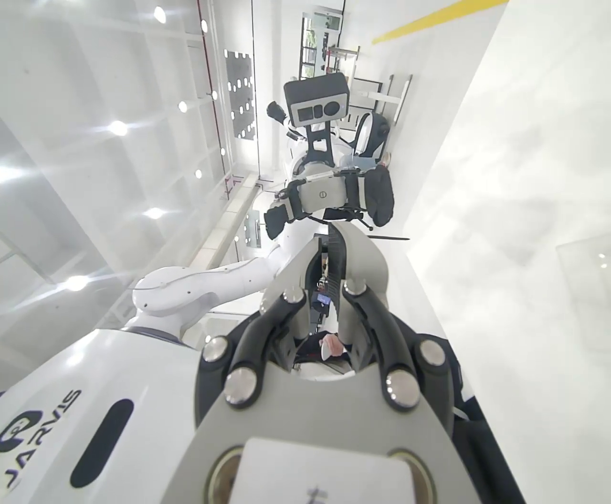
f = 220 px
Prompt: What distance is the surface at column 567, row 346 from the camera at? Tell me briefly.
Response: 22cm, roughly.

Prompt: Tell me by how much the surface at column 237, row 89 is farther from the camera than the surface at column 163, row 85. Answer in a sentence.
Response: I'd say 163cm.

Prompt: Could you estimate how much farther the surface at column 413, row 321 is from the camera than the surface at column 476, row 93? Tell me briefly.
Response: Estimated 133cm.

